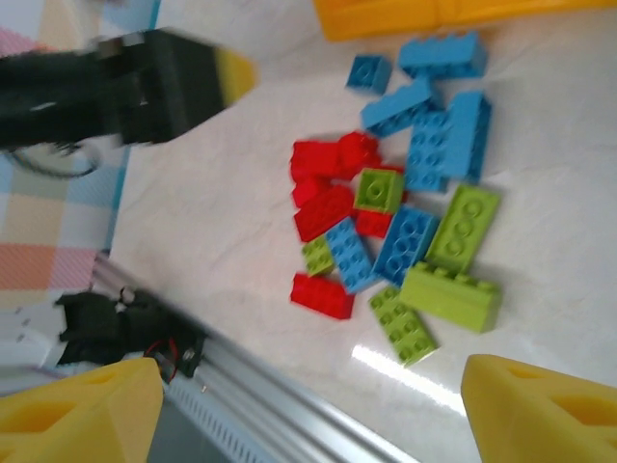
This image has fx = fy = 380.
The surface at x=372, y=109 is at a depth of 33.2cm.
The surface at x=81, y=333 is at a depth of 44.3cm.
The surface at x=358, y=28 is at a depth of 34.7cm.
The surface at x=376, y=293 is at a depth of 34.4cm.
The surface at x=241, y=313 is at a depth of 46.2cm.
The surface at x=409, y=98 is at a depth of 30.9cm.
